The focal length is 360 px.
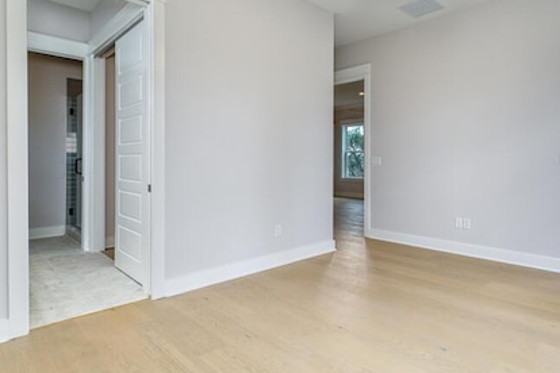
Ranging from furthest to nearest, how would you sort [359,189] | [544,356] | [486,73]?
1. [359,189]
2. [486,73]
3. [544,356]

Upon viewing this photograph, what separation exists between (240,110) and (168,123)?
731mm

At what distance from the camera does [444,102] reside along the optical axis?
4.23 m

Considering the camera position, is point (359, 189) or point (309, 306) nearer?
point (309, 306)

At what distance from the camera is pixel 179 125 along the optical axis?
317 cm

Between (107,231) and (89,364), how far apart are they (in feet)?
9.05

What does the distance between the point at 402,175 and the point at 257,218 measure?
2.21m

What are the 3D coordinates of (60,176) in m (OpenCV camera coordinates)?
(-3.16, -0.16, 5.74)

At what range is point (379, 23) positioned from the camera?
4.55 m

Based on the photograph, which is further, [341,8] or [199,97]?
[341,8]

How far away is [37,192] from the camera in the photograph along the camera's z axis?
5593mm

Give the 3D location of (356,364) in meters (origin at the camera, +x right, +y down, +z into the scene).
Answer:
(0.44, 0.99, 1.97)

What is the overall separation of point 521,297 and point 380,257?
159 centimetres

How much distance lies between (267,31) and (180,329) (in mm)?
2878

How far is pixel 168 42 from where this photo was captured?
10.1ft

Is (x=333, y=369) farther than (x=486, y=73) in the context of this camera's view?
No

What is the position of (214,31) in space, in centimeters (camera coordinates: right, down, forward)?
(-57, -142, 333)

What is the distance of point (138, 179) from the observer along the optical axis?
3304mm

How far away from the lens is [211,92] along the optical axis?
335 cm

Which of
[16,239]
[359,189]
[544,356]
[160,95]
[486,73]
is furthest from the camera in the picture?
[359,189]

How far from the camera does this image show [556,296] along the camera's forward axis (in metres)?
2.72

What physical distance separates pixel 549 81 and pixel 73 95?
6328 mm

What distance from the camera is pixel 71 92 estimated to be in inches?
226
